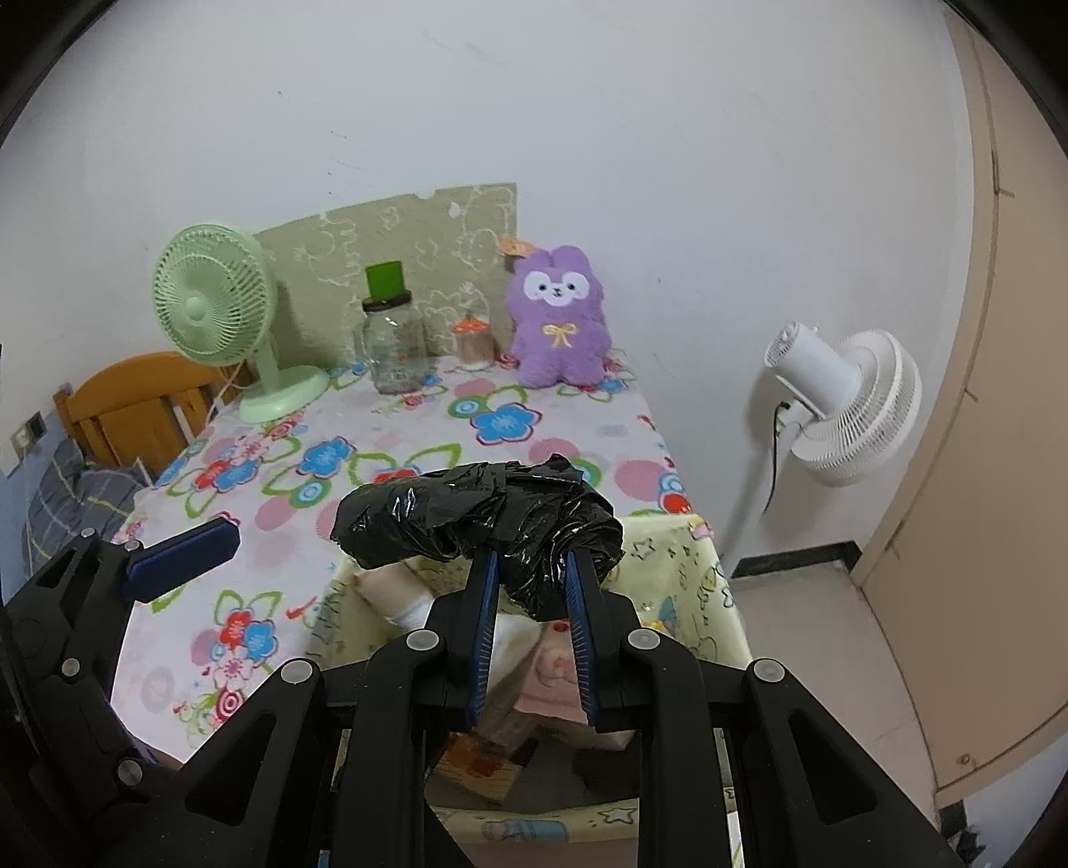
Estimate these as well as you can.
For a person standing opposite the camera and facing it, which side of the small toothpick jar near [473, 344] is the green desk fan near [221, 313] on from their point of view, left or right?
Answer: Right.
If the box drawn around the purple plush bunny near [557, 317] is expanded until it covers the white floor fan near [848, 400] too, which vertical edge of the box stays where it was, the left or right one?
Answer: Left.
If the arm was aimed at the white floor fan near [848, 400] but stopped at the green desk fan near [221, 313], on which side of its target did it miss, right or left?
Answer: Left.
